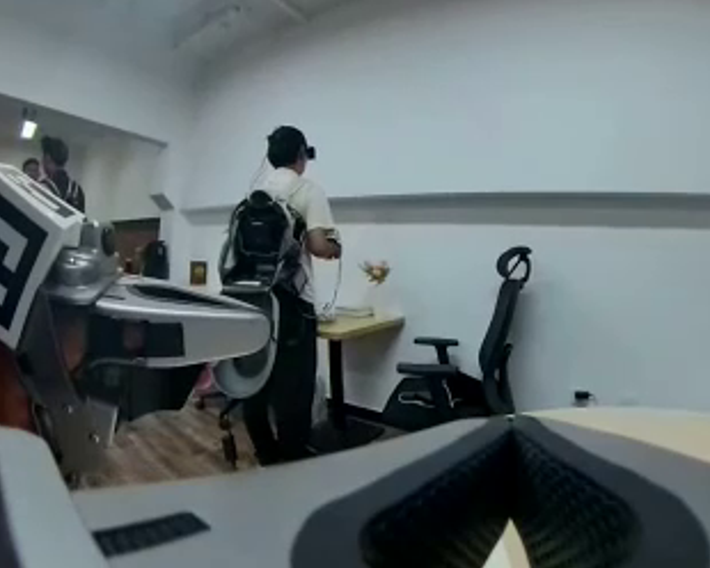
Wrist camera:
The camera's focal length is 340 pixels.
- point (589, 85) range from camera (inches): 49.8
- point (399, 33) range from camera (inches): 78.2
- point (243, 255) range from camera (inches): 63.8
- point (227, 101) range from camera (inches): 124.8
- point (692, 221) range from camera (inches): 41.8
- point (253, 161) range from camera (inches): 112.7
